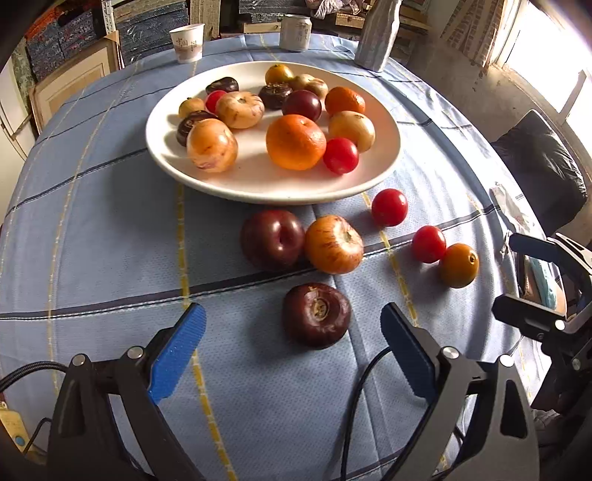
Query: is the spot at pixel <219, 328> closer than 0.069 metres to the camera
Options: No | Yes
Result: No
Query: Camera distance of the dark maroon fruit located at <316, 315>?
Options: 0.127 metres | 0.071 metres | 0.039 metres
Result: 0.127 metres
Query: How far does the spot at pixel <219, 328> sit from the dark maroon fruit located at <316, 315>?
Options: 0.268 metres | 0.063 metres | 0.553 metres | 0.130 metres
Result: 0.063 metres
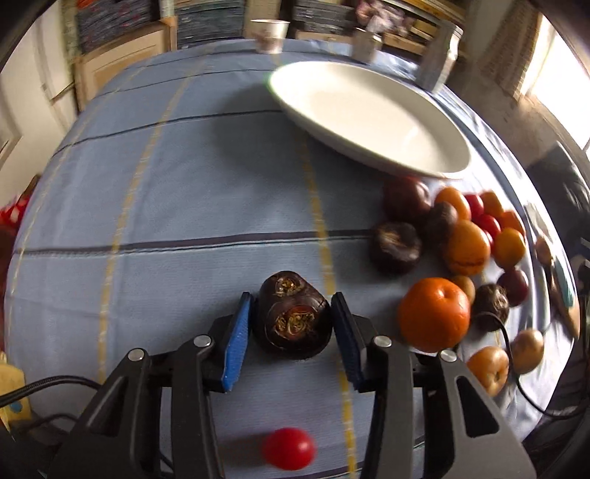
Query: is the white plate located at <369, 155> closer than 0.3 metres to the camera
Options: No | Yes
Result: Yes
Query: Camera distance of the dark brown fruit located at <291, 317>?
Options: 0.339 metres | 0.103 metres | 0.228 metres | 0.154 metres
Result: 0.103 metres
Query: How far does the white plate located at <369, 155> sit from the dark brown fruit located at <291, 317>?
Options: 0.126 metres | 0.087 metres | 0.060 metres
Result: 0.126 metres
